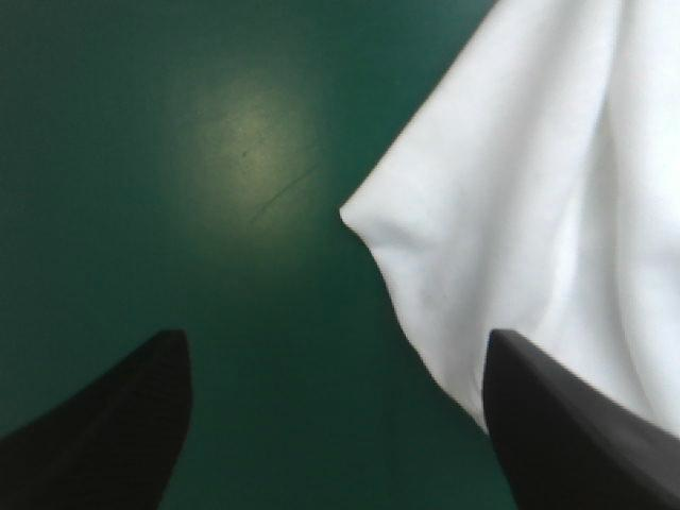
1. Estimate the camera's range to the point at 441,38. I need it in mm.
152 millimetres
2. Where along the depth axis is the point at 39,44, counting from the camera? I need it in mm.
185 millimetres
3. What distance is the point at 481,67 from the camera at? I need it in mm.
151 millimetres
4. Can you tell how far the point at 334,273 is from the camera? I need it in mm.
180 millimetres
